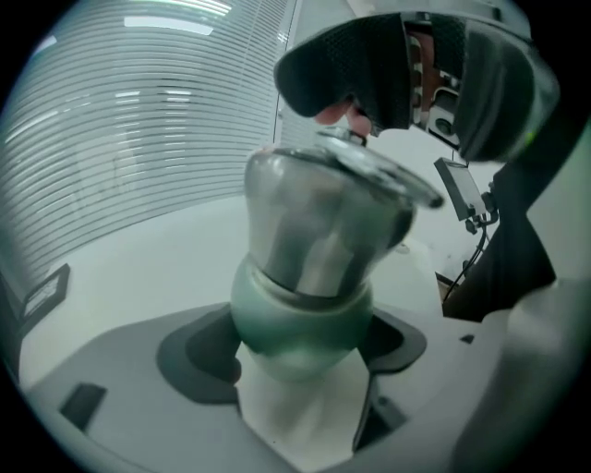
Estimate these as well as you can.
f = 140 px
Input: Quick one: depth of pixel (193, 230)?
Output: The depth of pixel (193, 230) is 0.256 metres.
Input: From the camera's point of view, is pixel (226, 170) or pixel (204, 240) farther away?
Output: Of pixel (204, 240) and pixel (226, 170), the more distant from the viewpoint is pixel (226, 170).
Input: Distance, pixel (410, 254) to pixel (204, 240)?
Output: The distance of pixel (410, 254) from pixel (204, 240) is about 0.429 metres.
Input: How far is pixel (285, 119) to pixel (349, 333)?
Output: The real-world distance between pixel (285, 119) and pixel (349, 333) is approximately 0.682 metres.
Input: Measure how much further back pixel (209, 165) is relative to pixel (349, 333).
Output: The depth gap between pixel (349, 333) and the farther pixel (209, 165) is 0.320 metres.
Input: Pixel (285, 119) and pixel (410, 254): which is further from the camera?
Output: Measured from the camera, the farther of pixel (285, 119) and pixel (410, 254) is pixel (285, 119).
